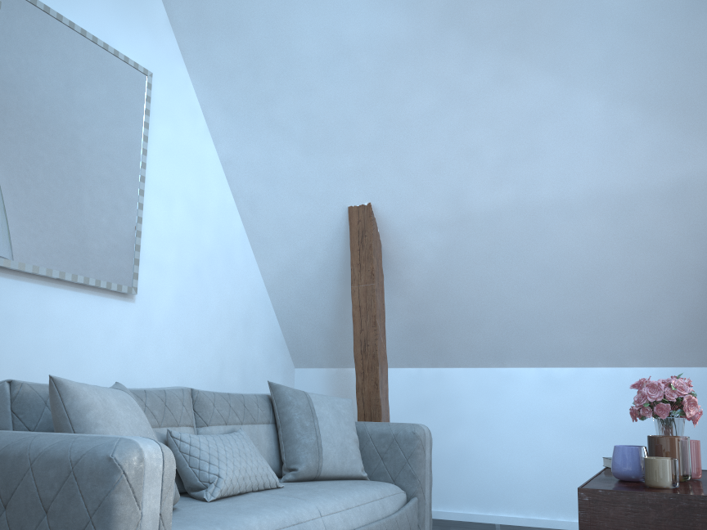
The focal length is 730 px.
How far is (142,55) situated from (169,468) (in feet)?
8.71

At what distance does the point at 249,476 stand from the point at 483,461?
2066 mm

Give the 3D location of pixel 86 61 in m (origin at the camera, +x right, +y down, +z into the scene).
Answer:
(-1.25, -0.95, 3.44)

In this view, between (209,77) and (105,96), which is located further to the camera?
(209,77)

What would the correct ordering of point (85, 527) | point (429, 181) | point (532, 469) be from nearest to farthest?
point (85, 527)
point (429, 181)
point (532, 469)

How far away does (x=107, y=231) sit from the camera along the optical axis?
3.49 meters

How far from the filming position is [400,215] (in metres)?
4.24

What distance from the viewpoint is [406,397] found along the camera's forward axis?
15.7 feet

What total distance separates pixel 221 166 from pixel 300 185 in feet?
1.71

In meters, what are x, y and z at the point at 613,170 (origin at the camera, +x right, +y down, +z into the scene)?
(1.32, -0.48, 3.69)

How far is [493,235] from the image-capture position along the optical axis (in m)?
4.10

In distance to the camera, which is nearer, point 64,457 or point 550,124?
point 64,457

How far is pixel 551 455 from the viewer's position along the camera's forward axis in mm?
4338

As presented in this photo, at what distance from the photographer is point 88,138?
342 centimetres

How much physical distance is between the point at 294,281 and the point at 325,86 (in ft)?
4.43

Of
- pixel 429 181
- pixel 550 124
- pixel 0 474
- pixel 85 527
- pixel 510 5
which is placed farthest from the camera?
pixel 429 181

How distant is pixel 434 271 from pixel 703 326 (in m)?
1.52

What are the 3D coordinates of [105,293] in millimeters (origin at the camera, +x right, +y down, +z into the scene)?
(-1193, 136, 3499)

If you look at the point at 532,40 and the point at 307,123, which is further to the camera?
the point at 307,123

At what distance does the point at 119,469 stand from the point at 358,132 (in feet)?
8.86

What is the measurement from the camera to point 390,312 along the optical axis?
15.2ft

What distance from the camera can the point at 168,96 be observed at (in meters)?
4.04

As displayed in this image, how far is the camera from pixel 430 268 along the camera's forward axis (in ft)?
14.3
